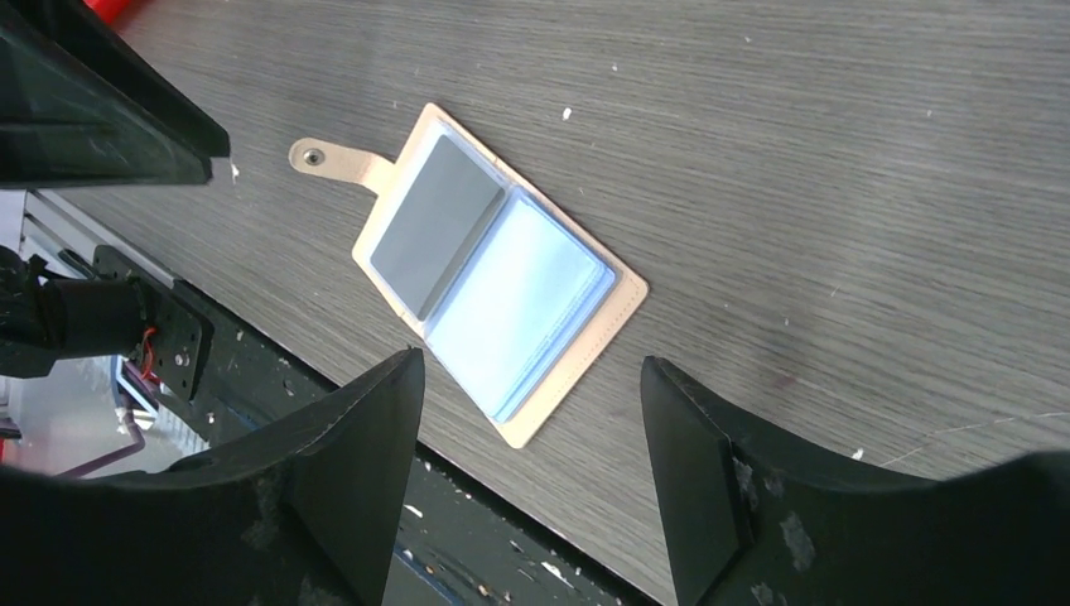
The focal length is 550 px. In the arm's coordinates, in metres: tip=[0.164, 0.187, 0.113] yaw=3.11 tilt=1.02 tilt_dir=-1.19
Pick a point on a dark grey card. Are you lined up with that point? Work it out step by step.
Dark grey card: at (451, 205)
Spot straight below the gripper: (659, 347)
Offset right in the image ≈ -0.105 m
Offset up in the image ≈ 0.070 m
Image right, in the arm's axes = (cos(yaw), sin(yaw)) = (cos(3.11), sin(3.11)) = (-1.000, 0.032)
Image up, in the arm's axes = (-sin(yaw), cos(yaw)) = (-0.032, -1.000)
Move = offset right × image right + offset up × image up = -0.105 × (-1.000, 0.032) + 0.070 × (-0.032, -1.000) = (0.103, -0.073) m
New position = tip + move = (0.164, 0.187) + (0.103, -0.073) = (0.267, 0.114) m
Distance to move = √(0.103² + (-0.073)²) = 0.126 m
Lined up (within 0.02 m)? 0.126 ≥ 0.02, so no
